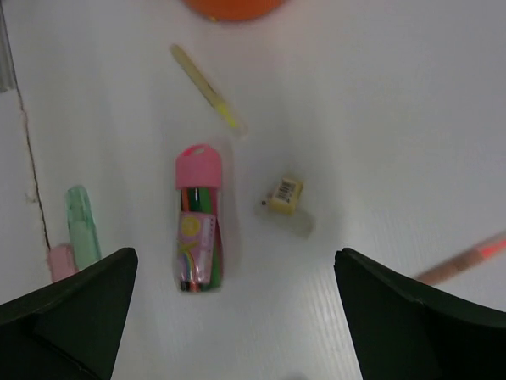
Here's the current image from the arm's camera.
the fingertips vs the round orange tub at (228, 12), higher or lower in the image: Lower.
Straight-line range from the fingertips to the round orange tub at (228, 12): 10 in.
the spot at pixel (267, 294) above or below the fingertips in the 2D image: Below.
